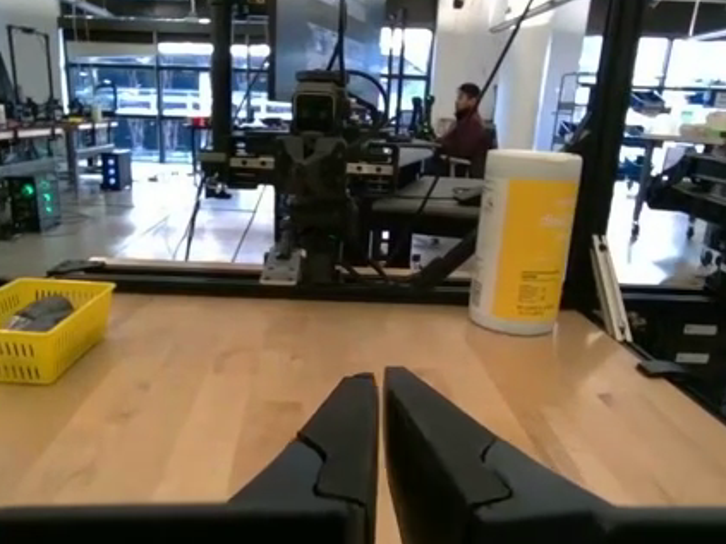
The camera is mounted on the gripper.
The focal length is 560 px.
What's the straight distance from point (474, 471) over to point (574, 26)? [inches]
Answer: It comes to 217.1 inches.
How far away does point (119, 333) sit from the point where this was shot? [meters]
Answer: 0.610 meters.
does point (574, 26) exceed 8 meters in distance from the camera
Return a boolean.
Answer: false
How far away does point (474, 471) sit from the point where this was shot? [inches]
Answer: The depth is 2.6 inches.
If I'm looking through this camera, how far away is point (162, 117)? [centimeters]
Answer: I'd estimate 484.0 centimeters.
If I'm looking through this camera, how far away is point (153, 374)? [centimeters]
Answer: Looks like 52.3 centimeters.
